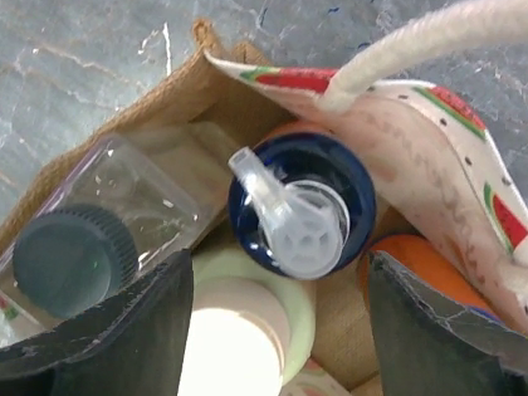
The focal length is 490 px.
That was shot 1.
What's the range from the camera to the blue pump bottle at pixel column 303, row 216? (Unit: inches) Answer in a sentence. The range from the camera to the blue pump bottle at pixel column 303, row 216 is 6.0 in.
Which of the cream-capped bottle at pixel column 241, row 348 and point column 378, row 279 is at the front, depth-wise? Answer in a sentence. Of the cream-capped bottle at pixel column 241, row 348 and point column 378, row 279, nearest the camera position is point column 378, row 279.
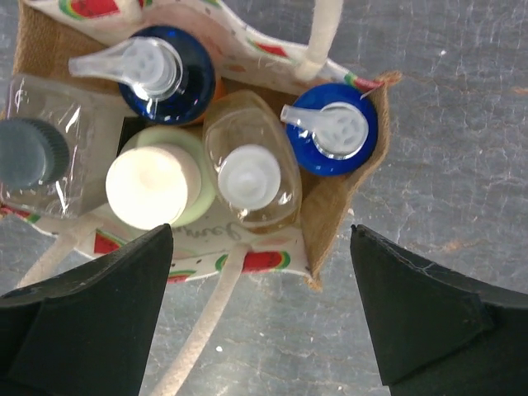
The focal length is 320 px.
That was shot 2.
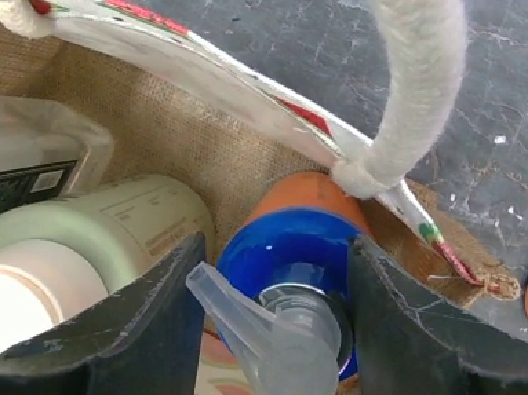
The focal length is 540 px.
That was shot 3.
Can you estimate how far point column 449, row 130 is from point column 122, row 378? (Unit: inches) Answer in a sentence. Measured point to point, point column 122, row 378 and point column 449, row 130 are 9.6 in apart.
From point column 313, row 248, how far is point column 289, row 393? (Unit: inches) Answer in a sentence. Between point column 313, row 248 and point column 289, row 393, the distance is 1.6 in.
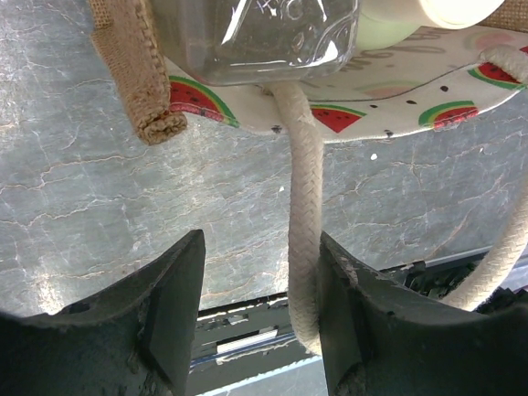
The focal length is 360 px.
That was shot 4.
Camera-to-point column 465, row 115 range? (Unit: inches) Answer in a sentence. Looking through the camera, point column 465, row 115 is about 5.5 in away.
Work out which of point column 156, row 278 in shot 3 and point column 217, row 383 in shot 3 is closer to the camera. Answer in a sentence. Of point column 156, row 278 in shot 3 and point column 217, row 383 in shot 3, the one in front from the camera's view is point column 156, row 278 in shot 3.
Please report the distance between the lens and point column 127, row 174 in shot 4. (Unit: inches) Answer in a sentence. The distance from the camera to point column 127, row 174 in shot 4 is 9.7 in.
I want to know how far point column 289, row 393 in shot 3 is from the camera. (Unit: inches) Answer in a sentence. Seen from the camera, point column 289, row 393 in shot 3 lies at a depth of 4.7 in.
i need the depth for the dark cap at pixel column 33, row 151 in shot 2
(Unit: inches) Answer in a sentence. The dark cap at pixel column 33, row 151 in shot 2 has a depth from the camera of 6.0 in.
